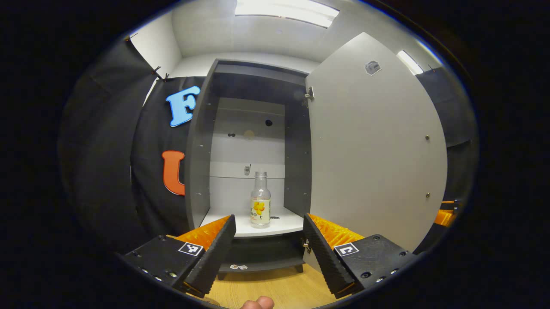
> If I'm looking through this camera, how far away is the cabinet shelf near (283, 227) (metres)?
0.355 m
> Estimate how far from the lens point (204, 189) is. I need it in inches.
16.8 in
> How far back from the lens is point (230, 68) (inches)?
14.4 in
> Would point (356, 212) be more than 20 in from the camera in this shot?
No
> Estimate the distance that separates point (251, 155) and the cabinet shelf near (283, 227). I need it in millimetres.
366 mm
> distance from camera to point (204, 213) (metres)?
0.394 m
